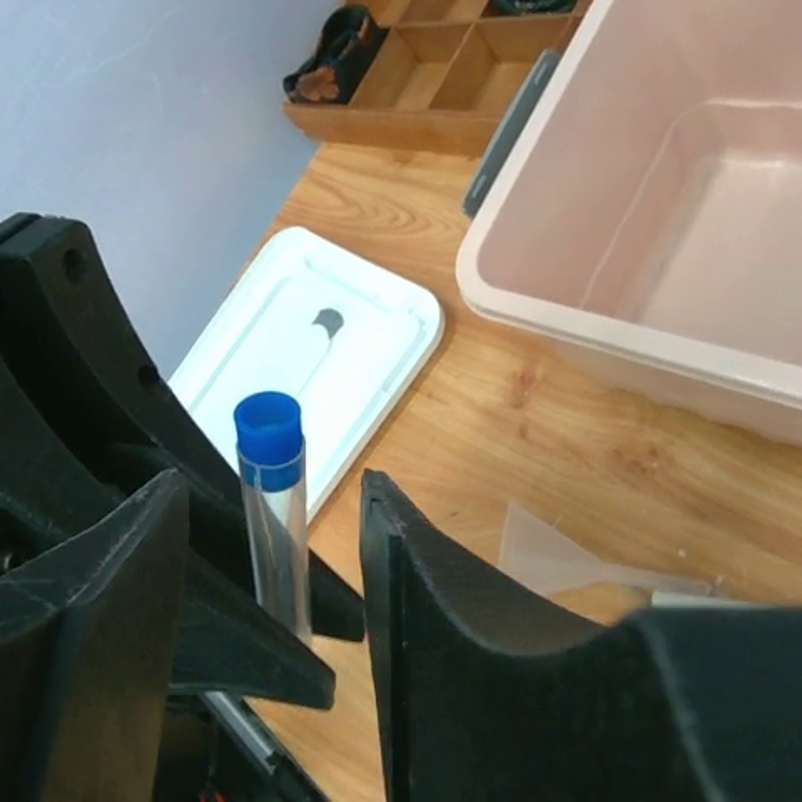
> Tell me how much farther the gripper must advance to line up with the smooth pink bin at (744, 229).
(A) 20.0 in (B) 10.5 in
B
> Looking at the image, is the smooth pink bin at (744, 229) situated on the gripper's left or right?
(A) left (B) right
B
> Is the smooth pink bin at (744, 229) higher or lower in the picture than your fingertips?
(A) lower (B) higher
B
